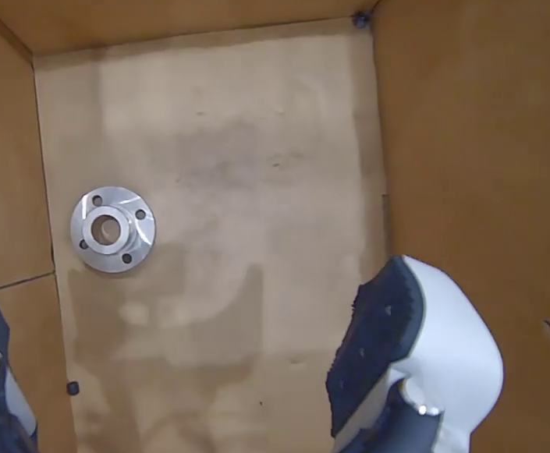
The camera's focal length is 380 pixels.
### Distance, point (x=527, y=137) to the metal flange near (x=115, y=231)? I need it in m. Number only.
0.207

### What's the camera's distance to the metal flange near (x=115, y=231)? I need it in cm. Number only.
22.6

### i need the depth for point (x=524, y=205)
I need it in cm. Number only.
15.7

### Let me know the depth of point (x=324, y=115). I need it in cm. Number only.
25.2

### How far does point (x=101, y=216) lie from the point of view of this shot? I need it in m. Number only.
0.208

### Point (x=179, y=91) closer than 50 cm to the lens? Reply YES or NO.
YES.

